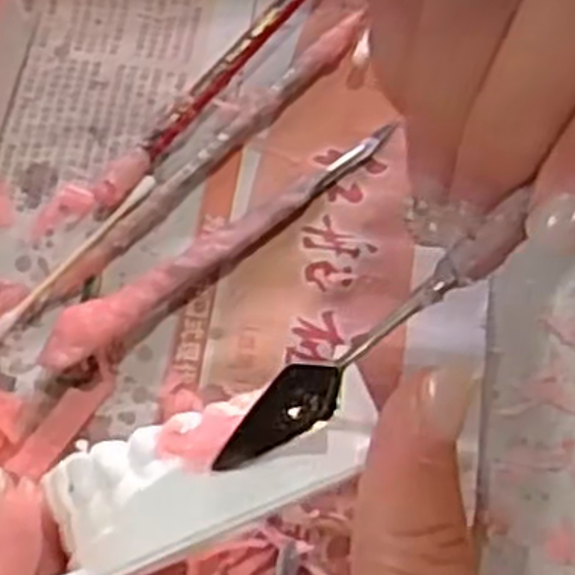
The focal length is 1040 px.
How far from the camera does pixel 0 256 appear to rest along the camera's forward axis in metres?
0.320

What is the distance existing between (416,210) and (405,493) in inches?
2.01

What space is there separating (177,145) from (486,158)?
18.5cm

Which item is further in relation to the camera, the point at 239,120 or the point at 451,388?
the point at 239,120

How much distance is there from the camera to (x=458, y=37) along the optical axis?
0.543ft

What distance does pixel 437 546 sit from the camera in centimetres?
16.6

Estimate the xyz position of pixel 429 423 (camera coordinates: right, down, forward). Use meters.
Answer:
(0.022, 0.021, 0.165)

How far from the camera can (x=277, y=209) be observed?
32.2 centimetres

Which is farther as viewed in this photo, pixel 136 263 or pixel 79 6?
pixel 79 6

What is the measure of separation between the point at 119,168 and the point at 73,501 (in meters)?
0.164

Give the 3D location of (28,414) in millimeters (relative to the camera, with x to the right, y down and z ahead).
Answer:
(-74, 36, 293)

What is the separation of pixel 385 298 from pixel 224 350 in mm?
51

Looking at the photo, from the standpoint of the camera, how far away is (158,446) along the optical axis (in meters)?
0.176

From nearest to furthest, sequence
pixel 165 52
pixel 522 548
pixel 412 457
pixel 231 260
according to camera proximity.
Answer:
pixel 412 457
pixel 522 548
pixel 231 260
pixel 165 52

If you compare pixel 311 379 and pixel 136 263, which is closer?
pixel 311 379

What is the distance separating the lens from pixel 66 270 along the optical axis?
31.3 centimetres

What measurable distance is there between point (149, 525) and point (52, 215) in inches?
6.81

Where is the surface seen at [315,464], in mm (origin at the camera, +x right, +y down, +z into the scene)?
(5, 30, 176)

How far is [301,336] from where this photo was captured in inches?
12.11

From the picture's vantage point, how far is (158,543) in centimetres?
17.1

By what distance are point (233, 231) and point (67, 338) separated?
0.201ft

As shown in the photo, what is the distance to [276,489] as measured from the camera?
0.567 ft

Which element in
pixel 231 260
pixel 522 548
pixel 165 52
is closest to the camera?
pixel 522 548
